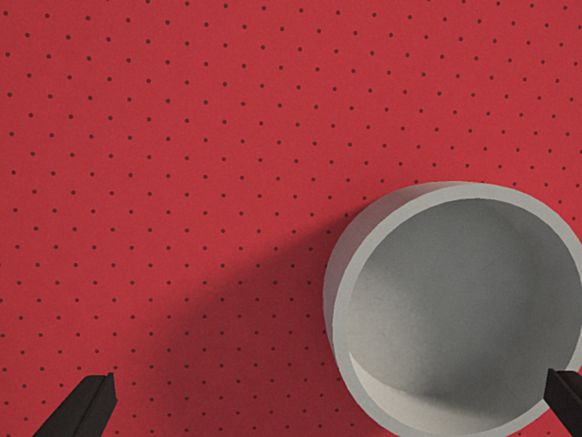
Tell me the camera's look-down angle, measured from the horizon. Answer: about 79 degrees
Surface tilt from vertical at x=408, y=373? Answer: about 90 degrees
